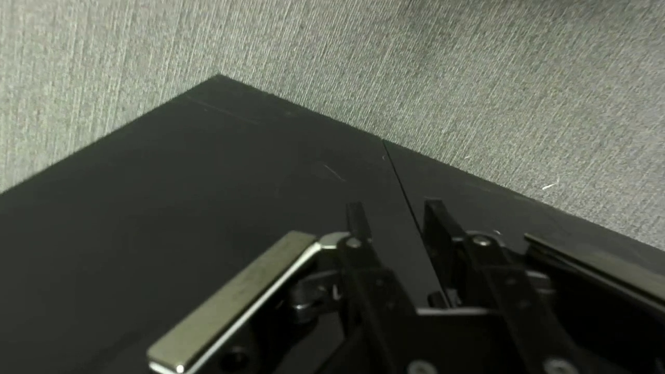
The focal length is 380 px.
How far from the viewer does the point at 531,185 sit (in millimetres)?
848

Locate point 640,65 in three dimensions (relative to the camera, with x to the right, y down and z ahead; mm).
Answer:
(594, -241, 742)

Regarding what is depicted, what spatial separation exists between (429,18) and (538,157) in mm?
377

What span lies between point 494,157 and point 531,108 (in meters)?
0.119

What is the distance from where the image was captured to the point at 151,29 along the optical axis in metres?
0.734

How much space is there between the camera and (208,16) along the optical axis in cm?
72.3

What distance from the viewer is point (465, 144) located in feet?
2.663

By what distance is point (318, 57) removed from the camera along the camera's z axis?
74.8cm

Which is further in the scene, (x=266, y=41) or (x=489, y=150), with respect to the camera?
(x=489, y=150)

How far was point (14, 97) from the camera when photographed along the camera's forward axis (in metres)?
0.790

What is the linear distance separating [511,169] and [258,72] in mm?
576

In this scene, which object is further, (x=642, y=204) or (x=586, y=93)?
(x=642, y=204)

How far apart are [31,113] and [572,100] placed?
3.666 feet

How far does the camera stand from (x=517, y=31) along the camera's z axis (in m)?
0.722

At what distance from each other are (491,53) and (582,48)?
172 mm

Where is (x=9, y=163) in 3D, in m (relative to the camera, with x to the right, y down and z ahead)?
(-0.724, -0.055, 0.849)

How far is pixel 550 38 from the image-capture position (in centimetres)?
72.5

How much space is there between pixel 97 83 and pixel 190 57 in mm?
206

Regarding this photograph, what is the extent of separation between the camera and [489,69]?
0.750m

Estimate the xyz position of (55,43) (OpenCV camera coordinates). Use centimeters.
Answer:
(-54.7, -28.4, 74.8)

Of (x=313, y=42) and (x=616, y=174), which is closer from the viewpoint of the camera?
(x=313, y=42)
